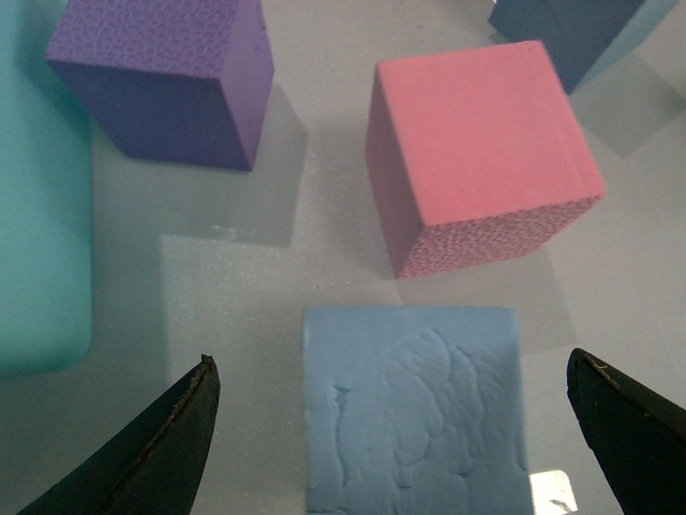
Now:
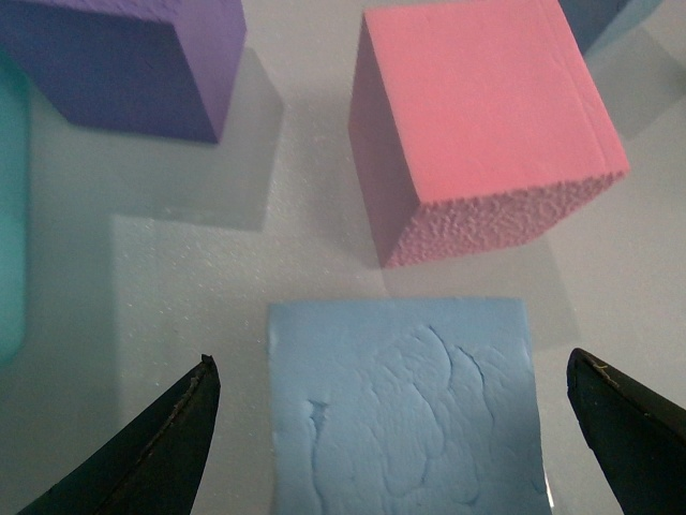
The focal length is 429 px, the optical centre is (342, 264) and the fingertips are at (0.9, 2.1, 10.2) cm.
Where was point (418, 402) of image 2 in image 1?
[423, 391]
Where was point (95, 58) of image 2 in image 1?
[152, 105]
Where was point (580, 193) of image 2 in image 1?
[565, 213]
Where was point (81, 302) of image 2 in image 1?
[137, 310]
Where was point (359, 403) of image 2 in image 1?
[375, 390]
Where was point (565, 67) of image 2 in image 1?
[549, 106]
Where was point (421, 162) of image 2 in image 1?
[425, 191]
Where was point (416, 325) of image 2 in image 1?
[423, 328]
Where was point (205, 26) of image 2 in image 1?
[242, 75]
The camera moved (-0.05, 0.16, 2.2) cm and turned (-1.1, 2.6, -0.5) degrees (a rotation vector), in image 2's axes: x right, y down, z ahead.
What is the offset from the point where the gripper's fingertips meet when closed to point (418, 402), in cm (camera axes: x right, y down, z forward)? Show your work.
In image 1: (423, 391)
Lens distortion: small
With the camera's turn undone = (423, 391) rotated by (1.1, -2.6, 0.5) degrees = (402, 382)
Disparity in y = 382 - 402 = -20 px
Pixels from centre = 382 - 264 = 118 px
Depth = (focal length * move down - pixels from centre * move ahead) / disparity = (429 * 0.16 - 118 * 2.2) / (-20) = (68.64 - 259.6) / (-20) = -190.96 / (-20) = 9.5 cm
Right of the camera = (x - centre x) * depth / focal length = (418 - 342) * 9.5 / 429 = 1.7 cm
Down from the camera = (y - centre y) * depth / focal length = (402 - 264) * 9.5 / 429 = 3.1 cm
Offset = (right, down, depth) - fingertips = (1.7, 3.1, 9.5) - (0.9, 2.1, 10.2) = (0.8, 1.0, -0.7) cm
Between the fingers? yes
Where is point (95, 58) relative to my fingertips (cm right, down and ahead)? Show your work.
In image 1: (152, 105)
Lens distortion: small
With the camera's turn undone = (152, 105) rotated by (1.1, -2.6, 0.5) degrees = (128, 90)
Disparity in x = 128 - 95 = 33 px
Pixels from centre = 128 - 342 = -214 px
Depth = (focal length * move right - pixels from centre * move ahead) / disparity = (429 * (-0.05) - (-214) * 2.2) / 33 = (-21.45 - (-470.8)) / 33 = 449.35 / 33 = 13.6 cm
Right of the camera = (x - centre x) * depth / focal length = (95 - 342) * 13.6 / 429 = -7.8 cm
Down from the camera = (y - centre y) * depth / focal length = (58 - 264) * 13.6 / 429 = -6.5 cm
Offset = (right, down, depth) - fingertips = (-7.8, -6.5, 13.6) - (0.9, 2.1, 10.2) = (-8.7, -8.6, 3.4) cm
Between the fingers? no
